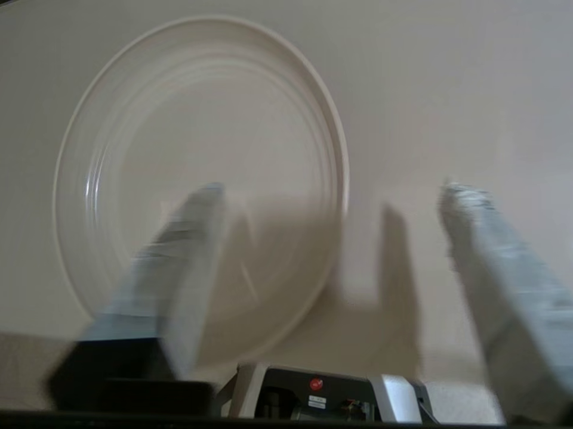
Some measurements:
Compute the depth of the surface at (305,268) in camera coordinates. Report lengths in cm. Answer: roughly 20.7 cm
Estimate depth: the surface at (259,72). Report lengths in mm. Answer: roughly 235 mm
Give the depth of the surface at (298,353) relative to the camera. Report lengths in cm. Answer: roughly 21.5 cm
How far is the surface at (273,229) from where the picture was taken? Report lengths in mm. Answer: roughly 225 mm
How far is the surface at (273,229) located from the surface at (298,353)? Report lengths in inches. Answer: roughly 2.8 in
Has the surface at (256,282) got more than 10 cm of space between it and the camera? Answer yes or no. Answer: yes
